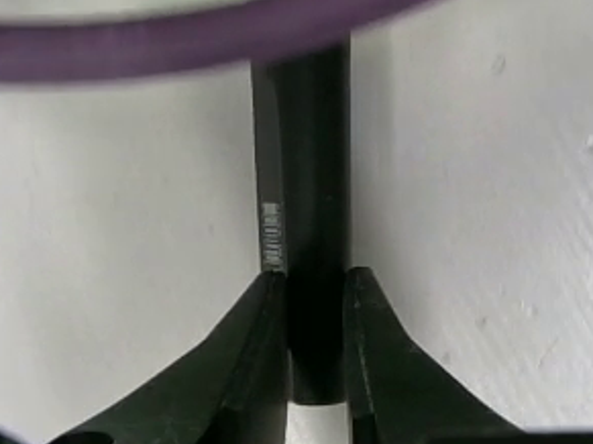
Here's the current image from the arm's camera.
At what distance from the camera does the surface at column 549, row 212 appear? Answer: 15.6 cm
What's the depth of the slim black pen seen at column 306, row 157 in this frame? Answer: 13.7 cm
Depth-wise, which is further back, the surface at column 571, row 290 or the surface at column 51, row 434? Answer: the surface at column 51, row 434
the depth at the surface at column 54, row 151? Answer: 18.0 cm
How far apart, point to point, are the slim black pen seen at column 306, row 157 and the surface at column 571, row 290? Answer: 6.0 cm
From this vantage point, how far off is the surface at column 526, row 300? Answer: 15.7 cm
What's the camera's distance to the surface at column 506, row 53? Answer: 15.7 cm
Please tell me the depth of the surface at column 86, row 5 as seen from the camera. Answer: 17.8 cm
